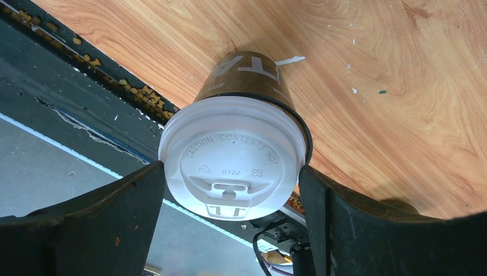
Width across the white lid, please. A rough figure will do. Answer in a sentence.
A grasp on the white lid requires a jaw opening of about 80 millimeters.
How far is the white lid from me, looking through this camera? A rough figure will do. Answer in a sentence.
Seen from the camera, the white lid lies at a depth of 122 millimeters.
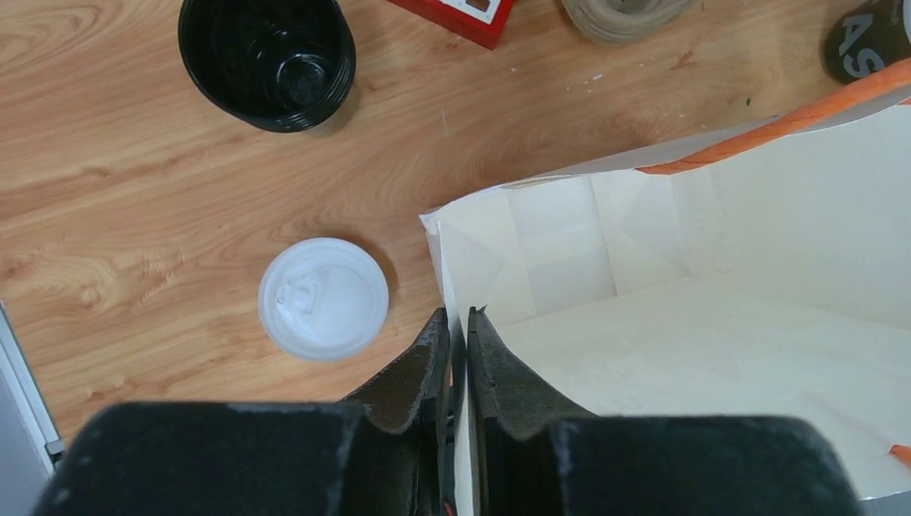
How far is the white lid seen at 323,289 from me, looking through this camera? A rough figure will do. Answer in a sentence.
Seen from the camera, the white lid seen at 323,289 lies at a depth of 350 millimeters.
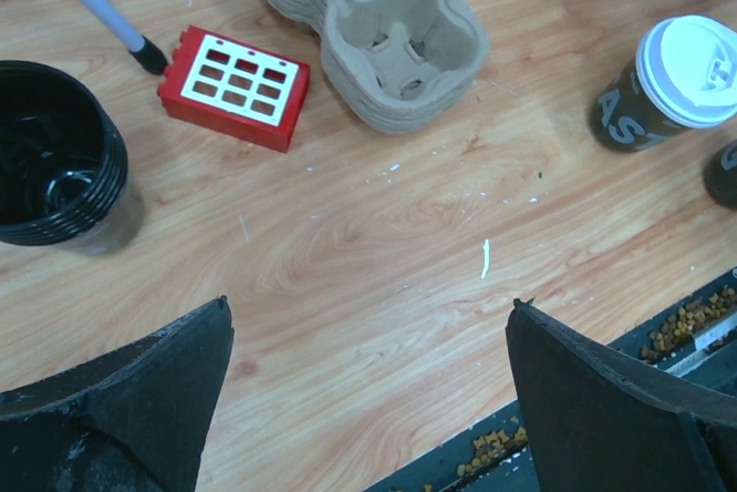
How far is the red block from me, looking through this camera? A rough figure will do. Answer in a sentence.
Seen from the camera, the red block lies at a depth of 352 millimeters.
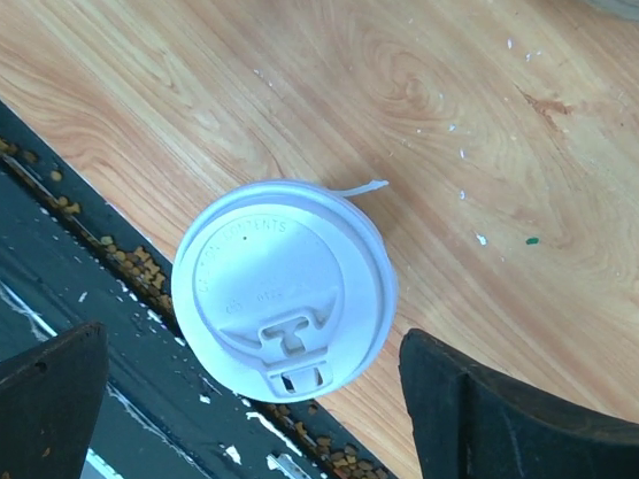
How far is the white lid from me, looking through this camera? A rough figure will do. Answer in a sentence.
Seen from the camera, the white lid lies at a depth of 183 millimeters.
